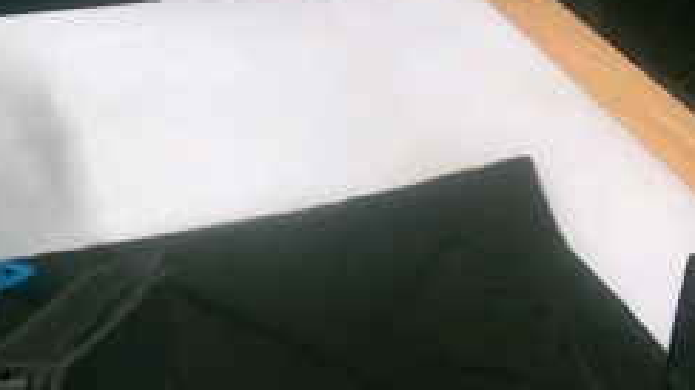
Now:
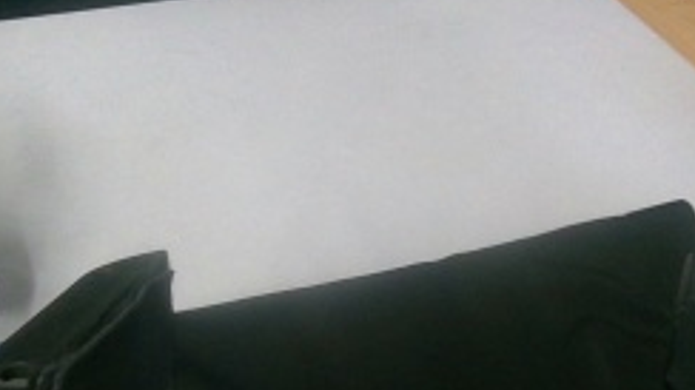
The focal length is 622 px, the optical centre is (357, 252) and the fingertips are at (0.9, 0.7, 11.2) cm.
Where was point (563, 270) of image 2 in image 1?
[434, 207]
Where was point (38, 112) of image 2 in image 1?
[13, 94]
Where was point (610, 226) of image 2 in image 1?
[471, 176]
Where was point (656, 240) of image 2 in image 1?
[506, 187]
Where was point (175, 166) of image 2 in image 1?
[130, 134]
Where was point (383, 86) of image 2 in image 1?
[299, 74]
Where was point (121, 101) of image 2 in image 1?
[83, 85]
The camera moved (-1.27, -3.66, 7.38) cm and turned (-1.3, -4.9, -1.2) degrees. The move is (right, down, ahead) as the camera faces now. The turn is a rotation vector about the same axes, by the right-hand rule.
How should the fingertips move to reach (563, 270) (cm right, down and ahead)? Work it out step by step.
In image 1: (434, 207)
Lens distortion: small
Corrected for the turn = (434, 207) rotated by (1.3, 4.9, 1.2) degrees = (490, 194)
Parallax in y = 194 - 270 = -76 px
Pixels from centre = 194 - 252 = -58 px
Depth = (focal length · move down - pixels from centre · move ahead) / parallax = (622 · (-3.66) - (-58) · 7.38) / (-76) = (-2276.52 - (-428.04)) / (-76) = -1848.48 / (-76) = 24.3 cm
Right of the camera = (x - centre x) · depth / focal length = (563 - 357) · 24.3 / 622 = 8.0 cm
Down from the camera = (y - centre y) · depth / focal length = (270 - 252) · 24.3 / 622 = 0.7 cm
From the fingertips = (right, down, depth) - fingertips = (8.0, 0.7, 24.3) - (0.9, 0.7, 11.2) = (7.1, 0.0, 13.1) cm
Between the fingers? no
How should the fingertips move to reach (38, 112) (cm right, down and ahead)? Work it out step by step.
In image 1: (13, 94)
Lens distortion: small
Corrected for the turn = (13, 94) rotated by (1.3, 4.9, 1.2) degrees = (81, 79)
Parallax in x = 81 - 38 = 43 px
Pixels from centre = 81 - 357 = -276 px
Depth = (focal length · move right - pixels from centre · move ahead) / parallax = (622 · (-1.27) - (-276) · 7.38) / 43 = (-789.94 - (-2036.88)) / 43 = 1246.94 / 43 = 29.0 cm
Right of the camera ≈ -15.0 cm
Down from the camera ≈ -6.6 cm
From the fingertips = (right, down, depth) - fingertips = (-15.0, -6.6, 29.0) - (0.9, 0.7, 11.2) = (-15.9, -7.3, 17.8) cm
Between the fingers? no
